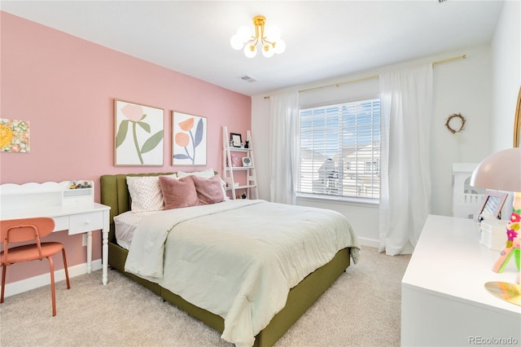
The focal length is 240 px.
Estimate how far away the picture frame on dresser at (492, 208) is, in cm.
174.9
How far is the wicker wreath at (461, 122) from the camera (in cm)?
291.2
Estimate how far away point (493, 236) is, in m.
1.346
